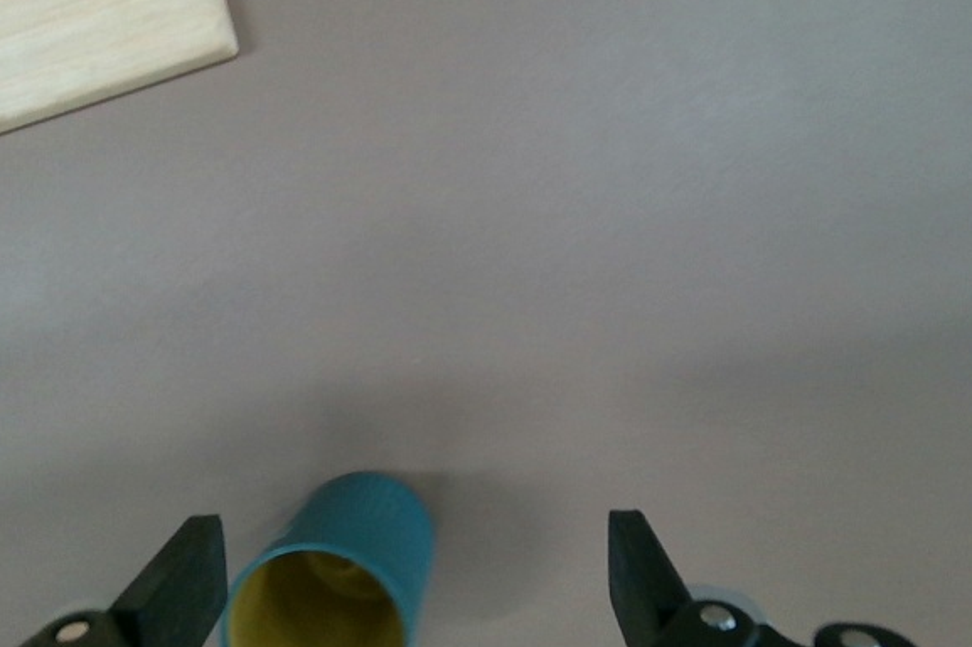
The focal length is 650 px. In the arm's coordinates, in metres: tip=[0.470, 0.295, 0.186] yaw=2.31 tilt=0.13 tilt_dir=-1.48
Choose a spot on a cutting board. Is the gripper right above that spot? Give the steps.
Cutting board: pixel (117, 7)
Spot straight below the gripper: (475, 386)
Error right in the image ≈ -0.182 m
Error up in the image ≈ 0.203 m
Image right, in the arm's axes = (cos(yaw), sin(yaw)) = (cos(2.31), sin(2.31)) = (-0.674, 0.739)
Image up, in the arm's axes = (-sin(yaw), cos(yaw)) = (-0.739, -0.674)
Move = error right × image right + error up × image up = -0.182 × (-0.674, 0.739) + 0.203 × (-0.739, -0.674) = (-0.027, -0.271) m
Target = tip + move = (0.470, 0.295) + (-0.027, -0.271) = (0.443, 0.024) m
Length of the move = √((-0.027)² + (-0.271)²) = 0.272 m
Lined up (within 0.02 m)? 0.272 ≥ 0.02, so no
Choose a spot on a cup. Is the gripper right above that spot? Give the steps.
Cup: pixel (324, 612)
Spot straight below the gripper: (475, 386)
Error right in the image ≈ -0.074 m
Error up in the image ≈ -0.107 m
Image right, in the arm's axes = (cos(yaw), sin(yaw)) = (cos(2.31), sin(2.31)) = (-0.674, 0.739)
Image up, in the arm's axes = (-sin(yaw), cos(yaw)) = (-0.739, -0.674)
Move = error right × image right + error up × image up = -0.074 × (-0.674, 0.739) + (-0.107) × (-0.739, -0.674) = (0.129, 0.017) m
Target = tip + move = (0.470, 0.295) + (0.129, 0.017) = (0.599, 0.312) m
Length of the move = √(0.129² + 0.017²) = 0.130 m
Lined up (within 0.02 m)? 0.130 ≥ 0.02, so no
